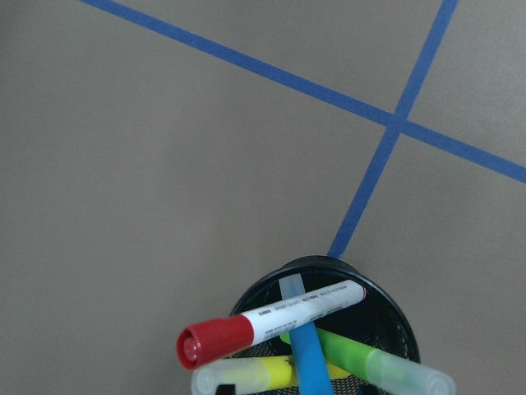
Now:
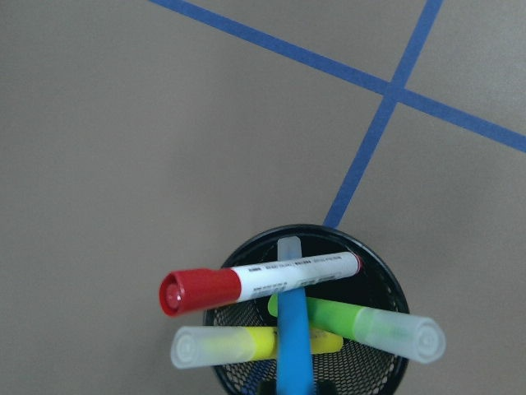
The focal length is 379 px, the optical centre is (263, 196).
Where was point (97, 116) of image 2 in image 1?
[109, 144]
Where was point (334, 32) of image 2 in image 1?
[338, 65]
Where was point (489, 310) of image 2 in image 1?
[491, 336]
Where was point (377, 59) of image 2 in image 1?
[380, 92]
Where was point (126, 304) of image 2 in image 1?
[138, 329]
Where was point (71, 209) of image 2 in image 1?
[83, 235]
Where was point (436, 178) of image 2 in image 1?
[439, 207]
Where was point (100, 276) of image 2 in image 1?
[112, 301]
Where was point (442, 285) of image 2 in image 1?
[445, 311]
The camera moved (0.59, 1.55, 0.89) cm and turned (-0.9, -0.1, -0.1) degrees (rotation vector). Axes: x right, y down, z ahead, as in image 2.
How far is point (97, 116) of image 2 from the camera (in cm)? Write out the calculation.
In image 1: (109, 144)
Lens distortion: small
Corrected for the turn = (109, 144) rotated by (0.9, 0.1, 0.1) degrees = (110, 138)
Parallax in y = 138 − 116 = 22 px
Pixels from centre = 138 − 196 = -58 px
Depth = (focal length × move down − pixels from centre × move ahead) ÷ parallax = (379 × 1.55 − (-58) × 0.89) ÷ 22 = (587.45 − (-51.62)) ÷ 22 = 639.07 ÷ 22 = 29.0 cm
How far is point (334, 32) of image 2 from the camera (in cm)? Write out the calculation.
In image 1: (338, 65)
Lens distortion: small
Corrected for the turn = (338, 65) rotated by (0.9, 0.1, 0.1) degrees = (339, 58)
Parallax in y = 58 − 32 = 26 px
Pixels from centre = 58 − 196 = -138 px
Depth = (focal length × move down − pixels from centre × move ahead) ÷ parallax = (379 × 1.55 − (-138) × 0.89) ÷ 26 = (587.45 − (-122.82)) ÷ 26 = 710.27 ÷ 26 = 27.3 cm
